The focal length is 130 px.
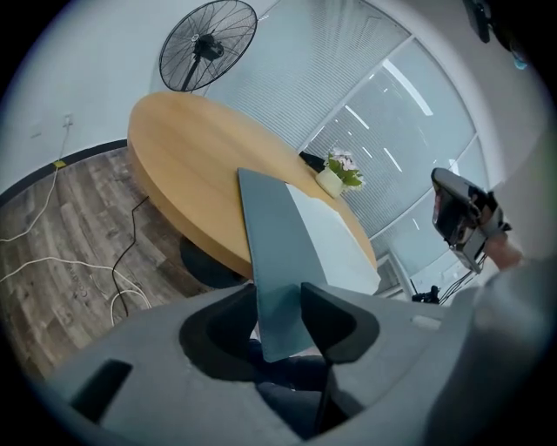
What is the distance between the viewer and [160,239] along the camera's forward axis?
565 millimetres

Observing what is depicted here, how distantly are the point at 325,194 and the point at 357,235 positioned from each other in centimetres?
19.2

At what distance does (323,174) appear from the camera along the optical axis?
1.657 feet

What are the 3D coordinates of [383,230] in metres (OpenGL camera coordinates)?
(1.080, -0.109, -1.138)

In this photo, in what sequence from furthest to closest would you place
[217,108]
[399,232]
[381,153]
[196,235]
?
[399,232] → [381,153] → [217,108] → [196,235]

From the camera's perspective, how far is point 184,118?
0.593ft

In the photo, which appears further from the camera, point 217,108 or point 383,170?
point 383,170

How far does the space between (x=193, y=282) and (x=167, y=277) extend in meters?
0.135

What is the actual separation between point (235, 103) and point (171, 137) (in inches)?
47.27

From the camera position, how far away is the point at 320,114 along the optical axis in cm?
81.5

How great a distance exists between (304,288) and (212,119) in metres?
0.395

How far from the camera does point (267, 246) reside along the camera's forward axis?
11.5 cm

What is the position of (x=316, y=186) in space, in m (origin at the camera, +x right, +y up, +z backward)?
(0.139, 0.121, -0.462)

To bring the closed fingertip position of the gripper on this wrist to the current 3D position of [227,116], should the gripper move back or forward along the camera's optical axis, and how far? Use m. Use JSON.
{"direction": "forward", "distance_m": 0.267}

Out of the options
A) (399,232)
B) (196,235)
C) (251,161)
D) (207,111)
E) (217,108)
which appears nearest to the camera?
(196,235)

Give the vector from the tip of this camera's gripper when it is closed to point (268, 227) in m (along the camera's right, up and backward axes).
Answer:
(-0.017, 0.046, -0.015)

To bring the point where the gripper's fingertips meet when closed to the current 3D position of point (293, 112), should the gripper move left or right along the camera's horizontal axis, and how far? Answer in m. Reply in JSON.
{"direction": "right", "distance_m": 0.112}

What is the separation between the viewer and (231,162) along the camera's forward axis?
0.183m

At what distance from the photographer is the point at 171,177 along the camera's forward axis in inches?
3.82

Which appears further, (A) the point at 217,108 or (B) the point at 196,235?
(A) the point at 217,108

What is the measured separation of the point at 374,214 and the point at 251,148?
128.1 cm

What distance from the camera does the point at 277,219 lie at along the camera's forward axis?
13.4 centimetres

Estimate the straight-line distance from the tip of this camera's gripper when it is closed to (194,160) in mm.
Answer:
163

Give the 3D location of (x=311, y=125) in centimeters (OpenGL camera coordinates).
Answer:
(25.4, 73.5, -87.1)

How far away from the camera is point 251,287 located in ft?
0.271

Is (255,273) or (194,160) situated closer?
(255,273)

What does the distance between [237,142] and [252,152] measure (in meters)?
0.040
